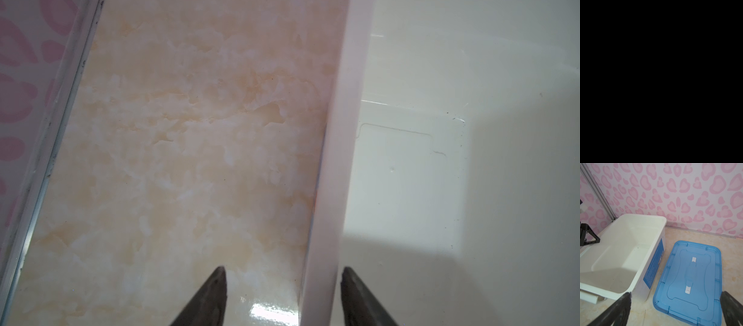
The distance from the fingertips to the bin seen at (x=644, y=217) is 0.40 m.
Distance from the claw tips to the blue lid seen at (x=689, y=275) is estimated at 0.32 m.
